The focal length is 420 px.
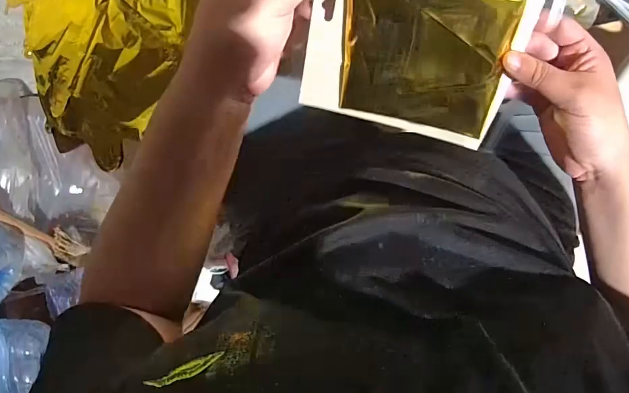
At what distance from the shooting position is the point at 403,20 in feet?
0.909

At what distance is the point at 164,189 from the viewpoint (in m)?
0.294

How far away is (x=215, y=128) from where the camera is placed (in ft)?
0.950

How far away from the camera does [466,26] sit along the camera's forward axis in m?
0.268

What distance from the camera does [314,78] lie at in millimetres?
337

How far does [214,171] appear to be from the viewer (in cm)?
31.5

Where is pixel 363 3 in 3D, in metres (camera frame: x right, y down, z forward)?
(0.037, -0.139, 0.275)

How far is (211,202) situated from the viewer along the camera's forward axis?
1.098ft

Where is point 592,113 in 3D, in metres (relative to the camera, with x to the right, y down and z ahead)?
(0.206, -0.064, 0.252)

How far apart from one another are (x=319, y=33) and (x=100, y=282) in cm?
28.0

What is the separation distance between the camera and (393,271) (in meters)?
0.276

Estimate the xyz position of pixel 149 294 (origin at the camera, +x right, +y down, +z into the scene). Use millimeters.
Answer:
(-146, 86, 340)

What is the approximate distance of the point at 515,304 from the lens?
0.792 feet

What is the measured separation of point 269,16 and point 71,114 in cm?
30.7

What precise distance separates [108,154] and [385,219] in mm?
321
